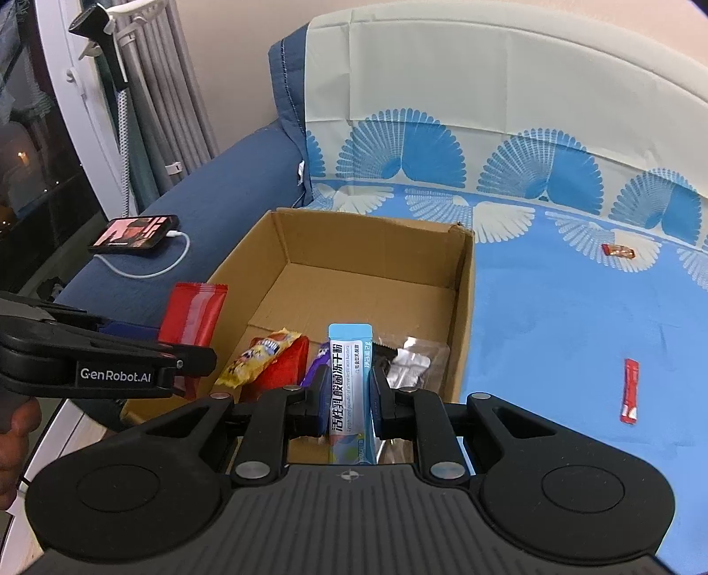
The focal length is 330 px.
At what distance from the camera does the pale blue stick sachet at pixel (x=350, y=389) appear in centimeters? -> 13.0 cm or so.
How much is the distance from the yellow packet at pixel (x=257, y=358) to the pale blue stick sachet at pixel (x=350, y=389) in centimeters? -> Around 25.5 cm.
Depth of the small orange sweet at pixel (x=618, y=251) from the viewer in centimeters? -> Its depth is about 47.0 cm.
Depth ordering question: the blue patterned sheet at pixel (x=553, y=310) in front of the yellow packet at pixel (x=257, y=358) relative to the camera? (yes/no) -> No
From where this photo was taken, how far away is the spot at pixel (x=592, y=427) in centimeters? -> 29.7 cm or so.
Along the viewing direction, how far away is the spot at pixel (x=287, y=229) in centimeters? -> I'd estimate 47.8 cm.
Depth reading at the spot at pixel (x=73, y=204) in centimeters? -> Depth: 83.8 cm.
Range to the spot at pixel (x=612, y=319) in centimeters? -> Roughly 39.1 cm from the viewpoint.
